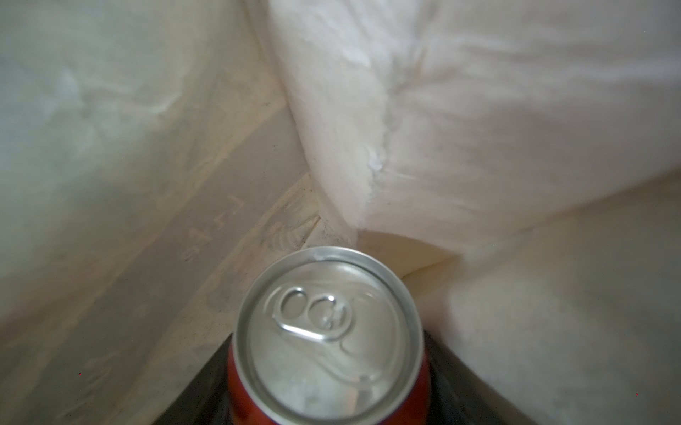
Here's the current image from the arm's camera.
(1) Depth of pixel <422, 394> from the viewer (centimeters)? Answer in JSON.
Solution: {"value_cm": 6.7}
(2) What's the spatial distance between pixel <422, 394> and pixel <381, 30> (centimeters)? Answer in JSON.
Solution: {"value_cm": 8.7}
(3) In the actual world, pixel <408, 354> is how far from pixel <297, 255> (centimeters)? Answer in JSON.
Solution: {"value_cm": 4.3}
(4) Could you estimate how far pixel <208, 371> is from the camera (centimeters)? Answer in JSON.
Solution: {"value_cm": 7.2}
(5) distance camera pixel <381, 30>
In centimeters, please. Answer in JSON.
Solution: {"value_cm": 4.8}
